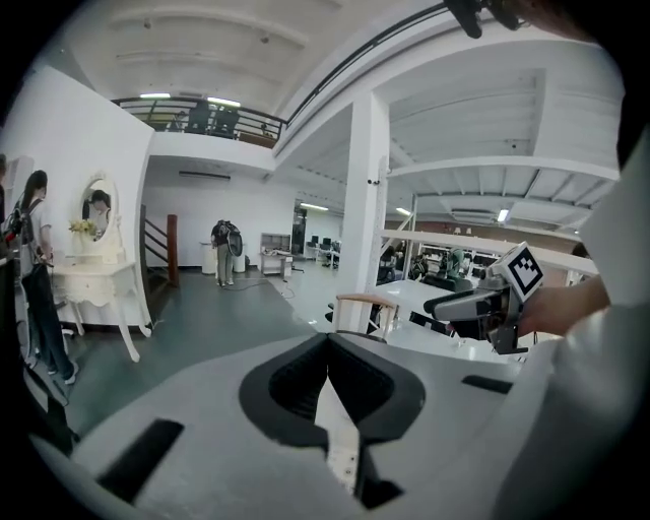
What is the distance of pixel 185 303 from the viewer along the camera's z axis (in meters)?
1.74

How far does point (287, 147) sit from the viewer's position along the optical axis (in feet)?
7.47

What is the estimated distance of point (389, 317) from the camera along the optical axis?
3.006 ft

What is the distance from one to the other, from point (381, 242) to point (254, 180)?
4077 millimetres

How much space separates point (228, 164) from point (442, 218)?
19.846 feet

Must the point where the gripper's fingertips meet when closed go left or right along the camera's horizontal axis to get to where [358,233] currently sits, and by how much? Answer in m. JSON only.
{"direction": "right", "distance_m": 0.234}

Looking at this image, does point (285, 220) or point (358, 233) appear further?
point (285, 220)

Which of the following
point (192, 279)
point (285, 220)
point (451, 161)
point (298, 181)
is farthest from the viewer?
point (285, 220)

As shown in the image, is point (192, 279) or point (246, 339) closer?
point (246, 339)

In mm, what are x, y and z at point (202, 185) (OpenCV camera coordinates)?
(-2973, -1793, 2955)

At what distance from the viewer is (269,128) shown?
9.462 feet

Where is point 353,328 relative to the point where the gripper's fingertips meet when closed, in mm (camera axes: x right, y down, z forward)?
(234, 514, 1043)

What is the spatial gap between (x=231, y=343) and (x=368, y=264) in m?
1.48

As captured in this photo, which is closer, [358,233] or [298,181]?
[358,233]

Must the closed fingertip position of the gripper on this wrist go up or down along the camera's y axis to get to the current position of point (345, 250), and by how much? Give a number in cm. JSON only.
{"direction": "up", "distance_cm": 11.4}

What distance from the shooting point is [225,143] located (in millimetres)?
2198

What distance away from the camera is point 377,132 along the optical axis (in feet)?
3.11

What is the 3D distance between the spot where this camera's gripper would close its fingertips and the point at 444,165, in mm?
1032

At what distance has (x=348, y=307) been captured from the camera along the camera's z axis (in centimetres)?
110.6

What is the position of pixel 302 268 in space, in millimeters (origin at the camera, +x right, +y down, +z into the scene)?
(-827, 398, 5762)

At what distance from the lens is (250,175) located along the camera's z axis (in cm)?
357.6

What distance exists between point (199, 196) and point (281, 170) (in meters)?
2.19

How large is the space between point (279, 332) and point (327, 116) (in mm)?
2498

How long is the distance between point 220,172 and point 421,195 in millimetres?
4181

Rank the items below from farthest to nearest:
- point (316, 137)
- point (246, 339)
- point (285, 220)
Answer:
point (285, 220) > point (316, 137) > point (246, 339)

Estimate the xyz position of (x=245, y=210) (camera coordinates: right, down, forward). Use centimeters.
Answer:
(-212.5, -128.8, 377.3)

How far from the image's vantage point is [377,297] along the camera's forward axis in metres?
1.02
